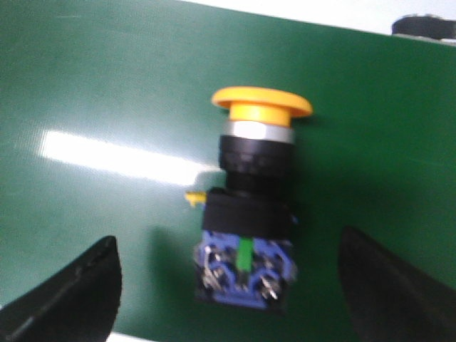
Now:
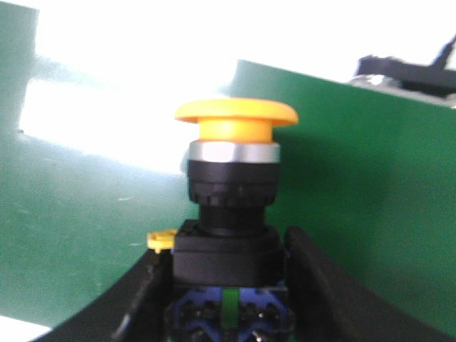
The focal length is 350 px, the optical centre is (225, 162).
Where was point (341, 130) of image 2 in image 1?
[390, 86]
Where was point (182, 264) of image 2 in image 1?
moved
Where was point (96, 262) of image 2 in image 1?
hidden
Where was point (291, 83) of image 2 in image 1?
[328, 37]
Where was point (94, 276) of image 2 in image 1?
hidden
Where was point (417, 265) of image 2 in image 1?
out of view
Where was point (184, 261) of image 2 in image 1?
moved
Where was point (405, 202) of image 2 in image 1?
out of view
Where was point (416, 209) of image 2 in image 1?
out of view
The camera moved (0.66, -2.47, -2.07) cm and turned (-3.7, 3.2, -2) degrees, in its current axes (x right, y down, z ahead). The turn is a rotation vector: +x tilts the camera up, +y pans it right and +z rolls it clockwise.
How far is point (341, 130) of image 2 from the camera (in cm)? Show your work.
In image 1: (390, 86)
Lens distortion: small
Corrected for the turn = (390, 86) rotated by (3.7, -3.2, 2) degrees = (372, 70)
Shift in y = 70 − 130 = -60 px
Pixels from centre = 70 − 162 = -92 px
Depth = (focal length × move down − pixels from centre × move ahead) ÷ shift = (350 × (-2.47) − (-92) × (-2.07)) ÷ (-60) = (-864.5 − 190.44) ÷ (-60) = -1054.94 ÷ (-60) = 17.6 cm
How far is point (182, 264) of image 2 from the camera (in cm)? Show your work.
In image 1: it moved, so can't triangulate
Depth ≈ 9.6 cm
